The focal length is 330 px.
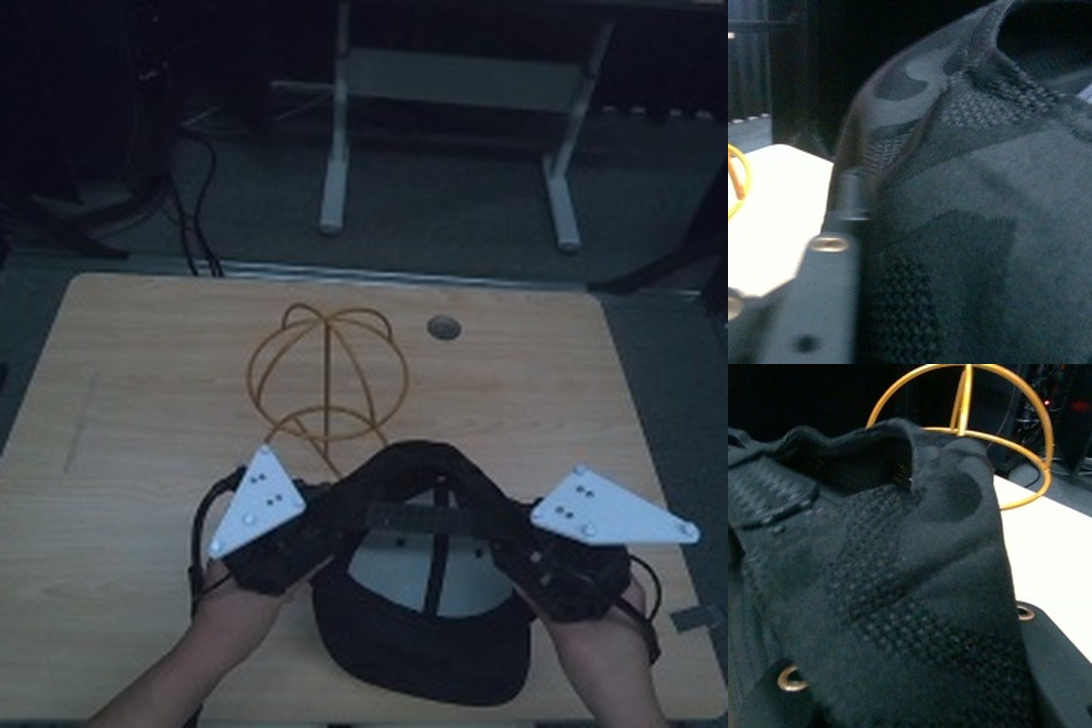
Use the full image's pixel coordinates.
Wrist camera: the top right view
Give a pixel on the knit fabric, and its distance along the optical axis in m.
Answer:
[1001,211], 0.071 m

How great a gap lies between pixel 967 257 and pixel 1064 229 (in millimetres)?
18

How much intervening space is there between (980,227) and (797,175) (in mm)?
531

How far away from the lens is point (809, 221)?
44.1 centimetres

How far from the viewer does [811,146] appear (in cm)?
146.9

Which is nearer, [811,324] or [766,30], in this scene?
[811,324]

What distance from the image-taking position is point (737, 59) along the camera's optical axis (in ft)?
6.905

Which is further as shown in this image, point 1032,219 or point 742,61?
point 742,61

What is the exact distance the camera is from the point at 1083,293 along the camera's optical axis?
6.1 cm

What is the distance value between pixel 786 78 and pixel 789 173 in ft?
3.274

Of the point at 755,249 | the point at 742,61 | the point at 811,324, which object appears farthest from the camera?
the point at 742,61

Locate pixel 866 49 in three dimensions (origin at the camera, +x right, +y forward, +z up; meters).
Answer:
(-0.161, 1.201, 0.489)

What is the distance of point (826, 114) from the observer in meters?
1.436

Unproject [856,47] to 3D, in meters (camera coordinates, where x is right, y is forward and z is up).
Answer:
(-0.204, 1.221, 0.505)

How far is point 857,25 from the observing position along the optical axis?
3.877ft

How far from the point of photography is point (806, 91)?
1.373 m

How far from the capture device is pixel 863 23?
116.6 cm

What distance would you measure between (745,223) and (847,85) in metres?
1.007
